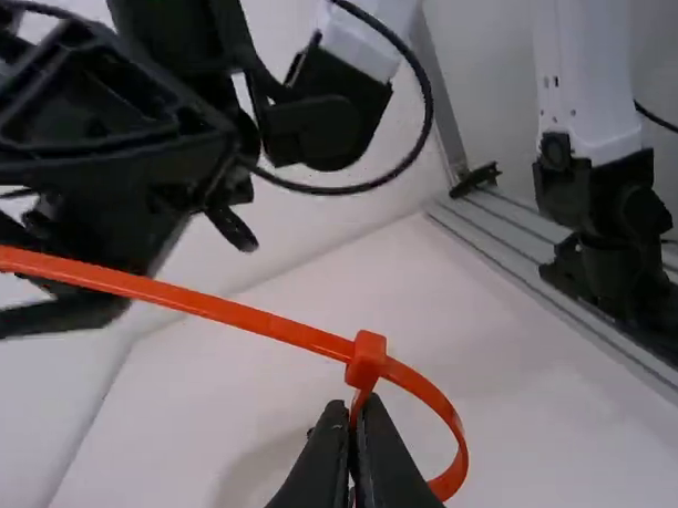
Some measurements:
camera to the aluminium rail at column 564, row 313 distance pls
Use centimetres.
46.2cm.
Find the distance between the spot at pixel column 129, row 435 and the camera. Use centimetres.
62.0cm.
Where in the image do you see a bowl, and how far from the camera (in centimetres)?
Not in the image.
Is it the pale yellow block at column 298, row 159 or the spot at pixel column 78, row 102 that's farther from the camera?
Can't see any pale yellow block.
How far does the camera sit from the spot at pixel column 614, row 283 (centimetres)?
37.7cm.
